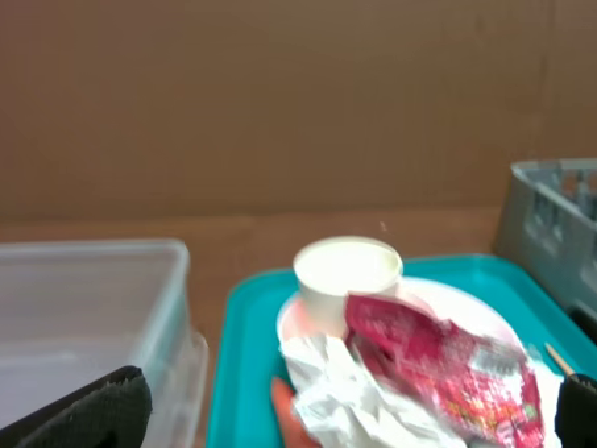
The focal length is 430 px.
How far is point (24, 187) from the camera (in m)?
0.570
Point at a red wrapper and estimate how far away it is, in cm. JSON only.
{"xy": [463, 370], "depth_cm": 26.4}
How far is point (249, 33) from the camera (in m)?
0.516
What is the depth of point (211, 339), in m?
0.376
